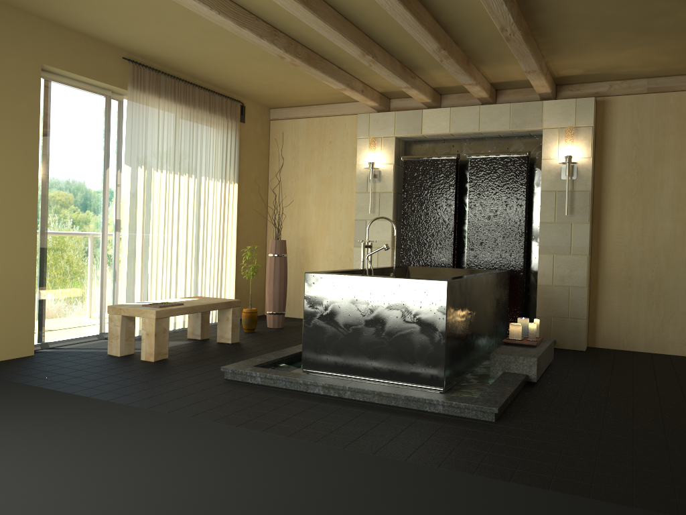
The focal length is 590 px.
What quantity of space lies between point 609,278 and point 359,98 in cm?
315

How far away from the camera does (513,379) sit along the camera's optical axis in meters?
4.05

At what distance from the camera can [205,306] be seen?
5137mm

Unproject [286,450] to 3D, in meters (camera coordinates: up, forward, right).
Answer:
(-0.94, 2.77, -0.26)

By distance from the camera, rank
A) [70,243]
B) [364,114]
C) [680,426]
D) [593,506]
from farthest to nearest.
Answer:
[364,114], [70,243], [680,426], [593,506]

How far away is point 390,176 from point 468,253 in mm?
1210

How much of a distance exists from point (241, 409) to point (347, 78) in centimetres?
366

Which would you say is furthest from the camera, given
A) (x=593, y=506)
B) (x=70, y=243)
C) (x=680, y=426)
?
(x=70, y=243)

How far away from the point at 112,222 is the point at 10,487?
3681mm

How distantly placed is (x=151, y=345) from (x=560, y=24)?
3.96 m

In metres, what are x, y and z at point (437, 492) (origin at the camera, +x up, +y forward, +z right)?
(-0.97, 2.36, 0.38)

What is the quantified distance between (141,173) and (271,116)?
2438 millimetres

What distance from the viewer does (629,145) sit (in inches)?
229

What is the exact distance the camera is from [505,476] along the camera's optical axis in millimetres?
2544

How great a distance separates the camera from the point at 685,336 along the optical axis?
561 cm

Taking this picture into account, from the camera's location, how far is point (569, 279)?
18.9 ft

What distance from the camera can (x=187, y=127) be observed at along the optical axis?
6.20 meters

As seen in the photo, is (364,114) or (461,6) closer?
(461,6)

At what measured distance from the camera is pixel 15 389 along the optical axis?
3.68 meters

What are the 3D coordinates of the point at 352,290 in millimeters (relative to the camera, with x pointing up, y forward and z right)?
(-294, 4134, 63)

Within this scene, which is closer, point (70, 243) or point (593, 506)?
point (593, 506)

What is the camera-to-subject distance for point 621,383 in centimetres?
437

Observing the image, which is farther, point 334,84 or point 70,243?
point 334,84
